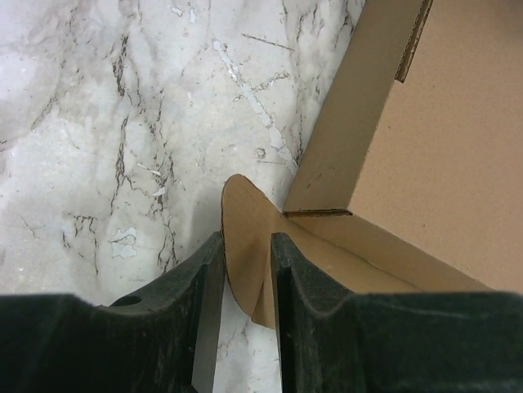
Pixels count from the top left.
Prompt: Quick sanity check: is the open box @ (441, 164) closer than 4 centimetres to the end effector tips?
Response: No.

